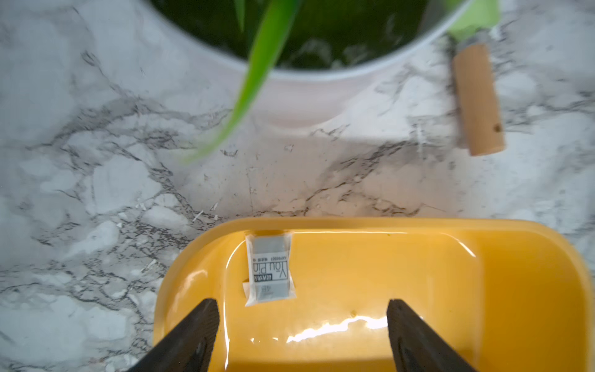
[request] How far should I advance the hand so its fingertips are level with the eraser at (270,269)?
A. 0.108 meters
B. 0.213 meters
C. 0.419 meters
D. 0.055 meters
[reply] D. 0.055 meters
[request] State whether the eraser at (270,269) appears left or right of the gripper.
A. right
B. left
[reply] B. left
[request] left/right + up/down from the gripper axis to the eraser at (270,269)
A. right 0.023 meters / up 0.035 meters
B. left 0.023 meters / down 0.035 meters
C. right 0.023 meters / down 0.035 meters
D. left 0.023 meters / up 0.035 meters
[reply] B. left 0.023 meters / down 0.035 meters
